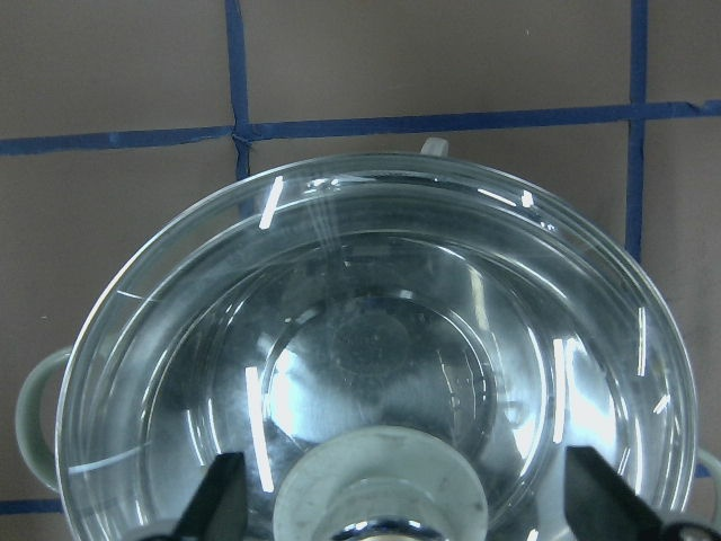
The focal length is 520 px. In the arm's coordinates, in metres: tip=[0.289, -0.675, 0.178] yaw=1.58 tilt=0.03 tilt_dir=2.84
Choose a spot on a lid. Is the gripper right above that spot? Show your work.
Lid: pixel (376, 343)
Where the gripper would land: (401, 460)
Error right in the picture ≈ -0.004 m
Error up in the picture ≈ 0.010 m
Picture right, in the arm's axes = (cos(yaw), sin(yaw)) = (cos(1.58), sin(1.58)) = (-0.009, 1.000)
Picture up, in the arm's axes = (-sin(yaw), cos(yaw)) = (-1.000, -0.009)
Move = error right * picture right + error up * picture up = -0.004 * (-0.009, 1.000) + 0.010 * (-1.000, -0.009) = (-0.010, -0.004) m
Target = tip + move = (0.289, -0.675) + (-0.010, -0.004) = (0.279, -0.679) m
Distance to move = sqrt((-0.010)^2 + (-0.004)^2) = 0.011 m
Lined up (within 0.02 m)? 0.011 < 0.02, so yes
